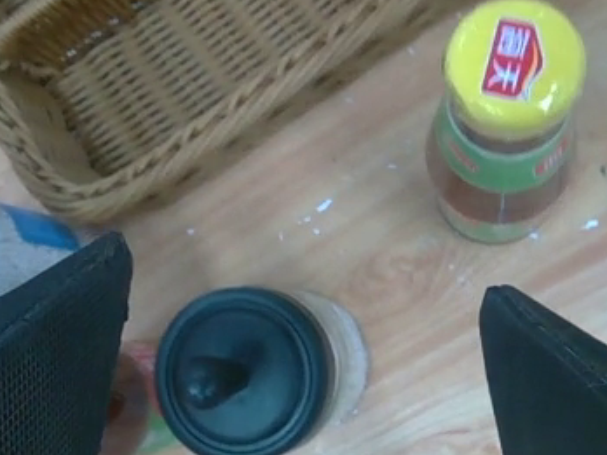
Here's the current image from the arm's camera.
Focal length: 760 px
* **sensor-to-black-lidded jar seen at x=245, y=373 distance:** 25.5 cm
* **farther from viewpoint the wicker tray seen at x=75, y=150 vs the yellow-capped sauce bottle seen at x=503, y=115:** The wicker tray
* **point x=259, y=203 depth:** 38.2 cm
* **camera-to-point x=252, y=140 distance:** 37.0 cm
